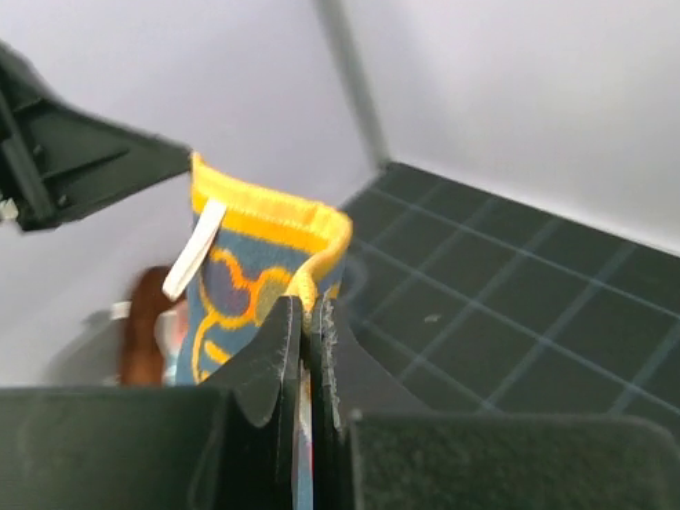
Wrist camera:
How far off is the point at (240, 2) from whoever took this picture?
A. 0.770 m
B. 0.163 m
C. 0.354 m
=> A
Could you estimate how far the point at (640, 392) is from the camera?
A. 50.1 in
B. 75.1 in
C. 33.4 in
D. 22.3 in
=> D
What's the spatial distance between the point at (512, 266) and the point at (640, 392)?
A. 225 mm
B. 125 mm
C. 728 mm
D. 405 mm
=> A
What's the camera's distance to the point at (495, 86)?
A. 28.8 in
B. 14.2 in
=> A
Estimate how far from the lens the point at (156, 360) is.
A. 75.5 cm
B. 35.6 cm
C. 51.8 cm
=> A
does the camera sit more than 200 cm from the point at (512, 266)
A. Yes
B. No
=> B
